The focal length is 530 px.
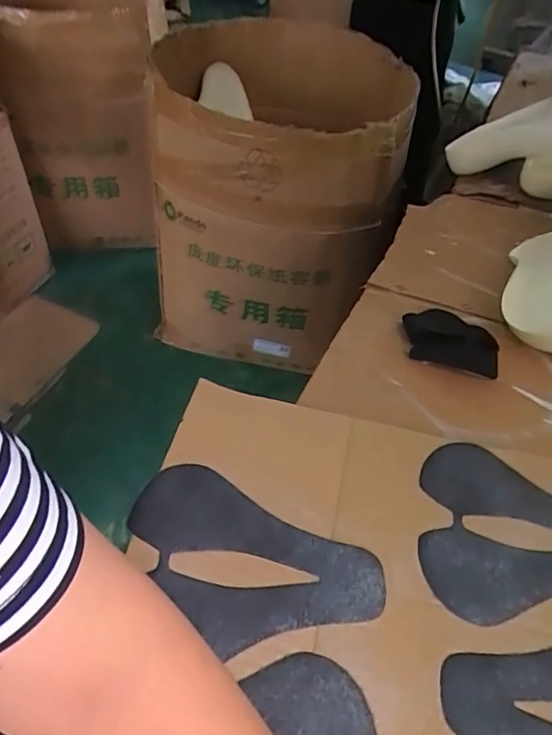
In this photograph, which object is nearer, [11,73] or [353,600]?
[353,600]

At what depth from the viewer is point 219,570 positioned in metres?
0.491

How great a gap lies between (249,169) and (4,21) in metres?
0.845

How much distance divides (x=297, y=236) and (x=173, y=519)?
2.826ft

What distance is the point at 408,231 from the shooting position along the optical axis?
1.018m

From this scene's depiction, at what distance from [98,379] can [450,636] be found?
1359 millimetres

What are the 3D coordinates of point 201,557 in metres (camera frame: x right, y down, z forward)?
(-0.070, 0.177, 0.494)

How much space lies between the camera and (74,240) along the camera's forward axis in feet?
6.117

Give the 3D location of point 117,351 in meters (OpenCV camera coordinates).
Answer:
(-0.518, -0.052, 1.730)

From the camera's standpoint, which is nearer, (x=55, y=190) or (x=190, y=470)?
(x=190, y=470)

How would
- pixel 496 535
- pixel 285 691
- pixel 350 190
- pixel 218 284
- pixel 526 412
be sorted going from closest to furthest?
pixel 285 691, pixel 496 535, pixel 526 412, pixel 350 190, pixel 218 284

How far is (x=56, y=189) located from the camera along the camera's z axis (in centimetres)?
177.4

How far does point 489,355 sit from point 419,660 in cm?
42.8

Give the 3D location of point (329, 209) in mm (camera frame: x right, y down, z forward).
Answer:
(117, -347, 1164)

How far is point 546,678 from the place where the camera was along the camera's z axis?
47.0 centimetres

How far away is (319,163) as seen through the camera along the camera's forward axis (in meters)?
1.078

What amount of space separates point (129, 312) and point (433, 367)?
4.354ft

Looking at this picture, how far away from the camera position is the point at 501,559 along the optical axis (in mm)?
527

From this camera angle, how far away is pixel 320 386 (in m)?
0.701

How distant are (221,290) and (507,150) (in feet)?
2.395

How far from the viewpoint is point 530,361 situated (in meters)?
0.759

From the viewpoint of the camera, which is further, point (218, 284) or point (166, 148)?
point (218, 284)

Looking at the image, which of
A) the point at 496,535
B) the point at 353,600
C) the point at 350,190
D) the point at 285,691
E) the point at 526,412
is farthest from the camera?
the point at 350,190
